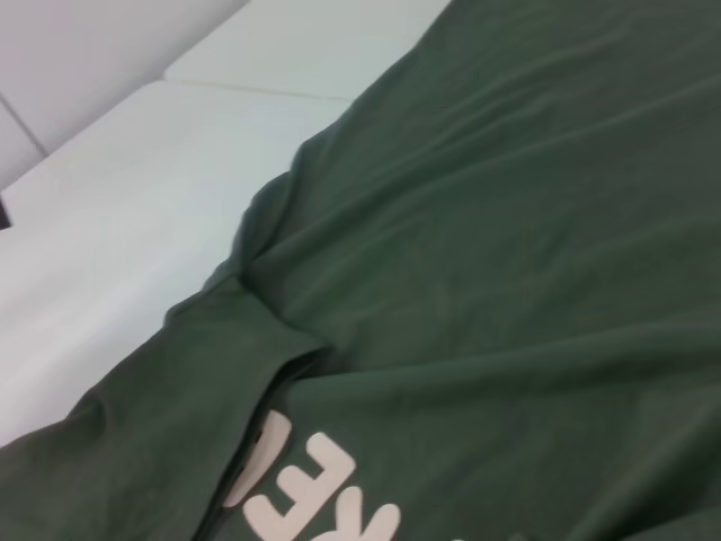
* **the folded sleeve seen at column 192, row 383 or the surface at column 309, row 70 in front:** the folded sleeve seen at column 192, row 383
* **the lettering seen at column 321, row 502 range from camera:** 323 millimeters
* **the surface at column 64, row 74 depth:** 822 millimeters
